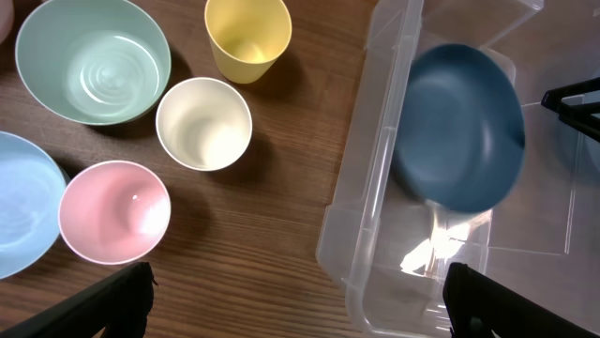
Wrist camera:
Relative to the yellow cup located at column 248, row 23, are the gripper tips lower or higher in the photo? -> The gripper tips are lower in the photo.
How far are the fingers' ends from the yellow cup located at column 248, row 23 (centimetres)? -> Close to 29.9 cm.
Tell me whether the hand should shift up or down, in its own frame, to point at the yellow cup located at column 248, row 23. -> Move the gripper up.
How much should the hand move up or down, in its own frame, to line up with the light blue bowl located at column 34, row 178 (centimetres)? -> Move the gripper 6.0 cm down.
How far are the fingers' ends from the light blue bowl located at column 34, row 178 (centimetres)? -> Close to 31.5 cm.
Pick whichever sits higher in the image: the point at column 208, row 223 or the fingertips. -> In the image, the point at column 208, row 223 appears higher than the fingertips.
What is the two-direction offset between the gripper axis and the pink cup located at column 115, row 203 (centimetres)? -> It's 18.1 cm left and 8.7 cm down in the gripper's frame.
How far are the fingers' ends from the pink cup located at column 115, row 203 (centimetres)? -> Close to 26.9 cm.
